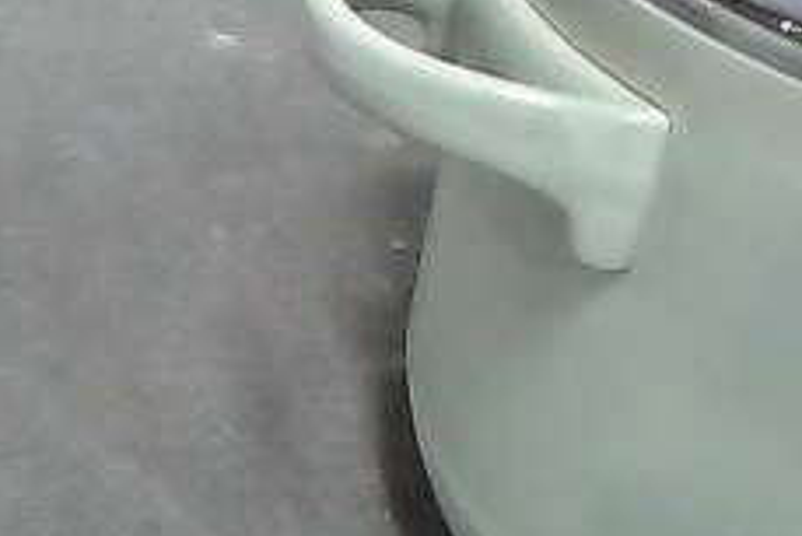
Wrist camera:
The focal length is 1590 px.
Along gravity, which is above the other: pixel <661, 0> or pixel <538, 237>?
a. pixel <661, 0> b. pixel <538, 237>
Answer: a. pixel <661, 0>
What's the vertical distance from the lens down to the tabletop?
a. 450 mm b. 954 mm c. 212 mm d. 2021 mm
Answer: c. 212 mm
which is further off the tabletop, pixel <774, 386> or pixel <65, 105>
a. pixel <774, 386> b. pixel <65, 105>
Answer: a. pixel <774, 386>
